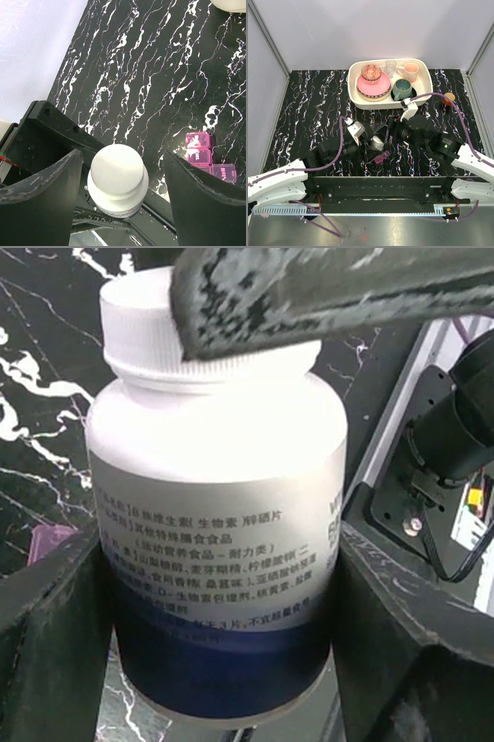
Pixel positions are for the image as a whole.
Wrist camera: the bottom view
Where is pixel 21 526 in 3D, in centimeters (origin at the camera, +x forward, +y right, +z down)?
(33.7, -13.0, 1.8)

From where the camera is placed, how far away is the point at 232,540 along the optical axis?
10.0 cm

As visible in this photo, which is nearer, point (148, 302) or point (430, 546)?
point (148, 302)

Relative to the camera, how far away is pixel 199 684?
11.4 centimetres

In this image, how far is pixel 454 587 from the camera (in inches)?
17.59

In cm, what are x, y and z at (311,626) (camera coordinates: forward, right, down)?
(11.8, 1.3, 2.6)

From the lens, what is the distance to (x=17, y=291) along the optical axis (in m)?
0.403

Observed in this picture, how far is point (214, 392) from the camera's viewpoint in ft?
0.307

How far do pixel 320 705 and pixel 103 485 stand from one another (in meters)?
0.300

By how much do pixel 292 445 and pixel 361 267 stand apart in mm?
33

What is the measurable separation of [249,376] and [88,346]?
0.346 meters

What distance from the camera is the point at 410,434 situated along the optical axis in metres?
0.483

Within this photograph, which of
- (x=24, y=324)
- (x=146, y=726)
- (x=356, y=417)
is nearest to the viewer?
(x=146, y=726)

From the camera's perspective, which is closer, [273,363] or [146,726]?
[273,363]

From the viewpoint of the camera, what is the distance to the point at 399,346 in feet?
1.870

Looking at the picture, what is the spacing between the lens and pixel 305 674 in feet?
0.403

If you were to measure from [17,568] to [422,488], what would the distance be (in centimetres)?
30.0
